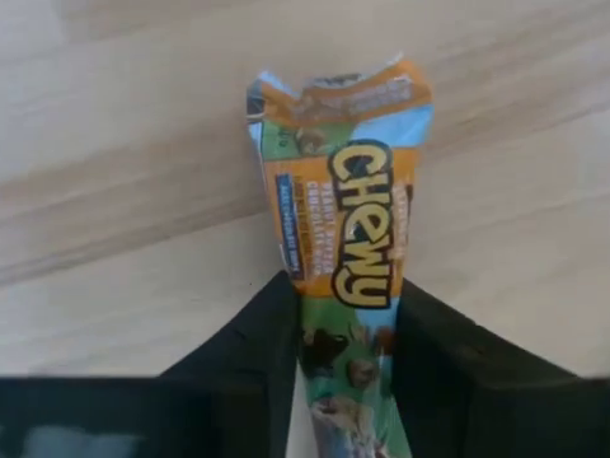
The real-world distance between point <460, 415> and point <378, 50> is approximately 8 cm.
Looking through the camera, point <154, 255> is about 10 cm away.
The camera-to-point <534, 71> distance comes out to 11 cm.
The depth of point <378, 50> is 10 cm.
